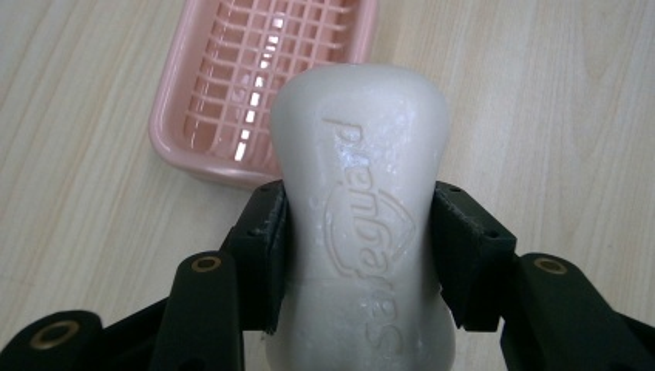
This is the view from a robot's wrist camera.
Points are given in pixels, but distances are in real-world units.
Operator: Let me check the distance from pixel (629, 296) to pixel (244, 22).
Robot: 22.8 cm
Operator: pixel (476, 172) or pixel (167, 153) nearer to camera
Robot: Pixel (167, 153)
Operator: Which is nearer in depth, pixel (478, 288) or pixel (589, 252)?
Robot: Pixel (478, 288)
Operator: If I'm looking through this camera, how far away is pixel (629, 296)?
Robot: 15.8 cm
Operator: Please report the distance between the lens and pixel (244, 22).
Robot: 16.4 cm
Operator: In the actual world, pixel (478, 288) is how far from pixel (240, 197)?
Robot: 12.6 cm
